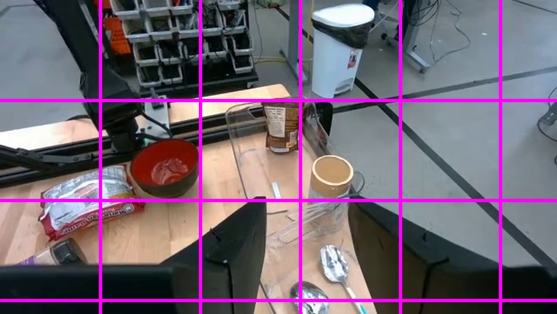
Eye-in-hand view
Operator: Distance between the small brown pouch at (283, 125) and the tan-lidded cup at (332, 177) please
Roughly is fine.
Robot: roughly 0.17 m
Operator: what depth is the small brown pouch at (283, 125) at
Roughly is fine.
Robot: roughly 0.53 m
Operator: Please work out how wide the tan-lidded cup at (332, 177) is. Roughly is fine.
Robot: roughly 0.06 m
